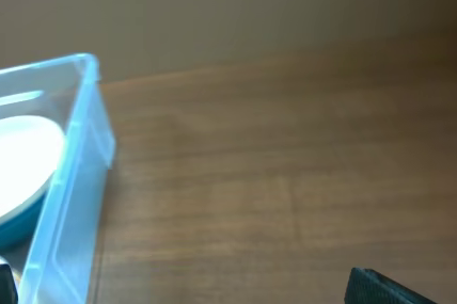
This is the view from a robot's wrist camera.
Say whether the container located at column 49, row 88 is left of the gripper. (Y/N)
Y
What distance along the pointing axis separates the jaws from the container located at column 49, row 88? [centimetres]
about 39.6 centimetres
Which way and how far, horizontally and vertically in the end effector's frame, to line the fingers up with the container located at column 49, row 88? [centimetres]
19.6 centimetres to the left, then 4.1 centimetres down
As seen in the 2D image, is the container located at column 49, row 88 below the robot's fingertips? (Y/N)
N
